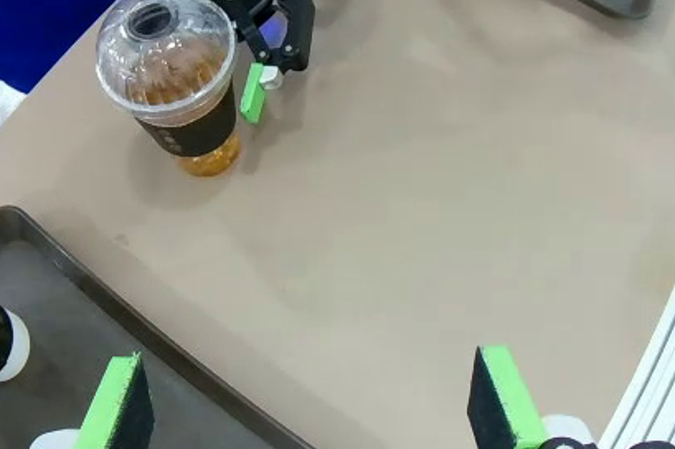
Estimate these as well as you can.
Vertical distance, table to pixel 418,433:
0.0 cm.
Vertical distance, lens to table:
44.9 cm.
